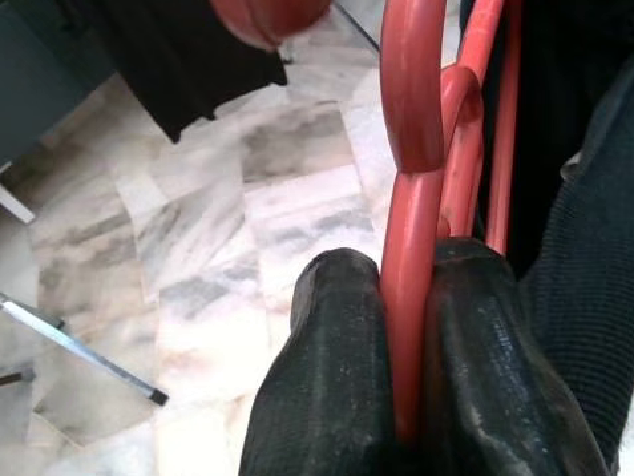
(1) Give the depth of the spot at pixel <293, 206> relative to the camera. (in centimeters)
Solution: 130
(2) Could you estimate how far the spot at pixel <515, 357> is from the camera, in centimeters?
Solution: 6
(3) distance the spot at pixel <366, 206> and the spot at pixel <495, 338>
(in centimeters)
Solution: 115
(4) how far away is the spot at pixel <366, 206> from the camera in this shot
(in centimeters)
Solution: 121
